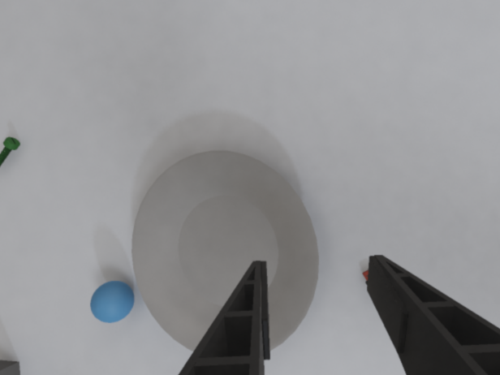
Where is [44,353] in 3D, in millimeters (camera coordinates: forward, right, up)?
(402, -240, -195)

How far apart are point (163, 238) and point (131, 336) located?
11.7cm

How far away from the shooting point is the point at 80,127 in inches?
15.03

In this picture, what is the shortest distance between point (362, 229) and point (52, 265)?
351 mm

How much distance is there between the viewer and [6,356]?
0.428 metres

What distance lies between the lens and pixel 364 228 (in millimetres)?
263

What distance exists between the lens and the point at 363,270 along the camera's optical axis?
0.863 feet

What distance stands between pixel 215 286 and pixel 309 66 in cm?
21.4

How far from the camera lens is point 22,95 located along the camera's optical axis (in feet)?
1.371

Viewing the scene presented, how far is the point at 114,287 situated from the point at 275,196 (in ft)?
0.601

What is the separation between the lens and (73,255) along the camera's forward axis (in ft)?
1.263

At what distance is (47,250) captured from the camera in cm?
40.1

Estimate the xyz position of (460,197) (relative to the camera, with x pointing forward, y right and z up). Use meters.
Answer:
(0.237, 0.155, -0.007)

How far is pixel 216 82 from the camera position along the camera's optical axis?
31.5 cm

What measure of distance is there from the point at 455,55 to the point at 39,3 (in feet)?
1.475

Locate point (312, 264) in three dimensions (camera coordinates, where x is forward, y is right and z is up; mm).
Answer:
(257, 49, -60)

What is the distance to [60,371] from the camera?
15.44 inches
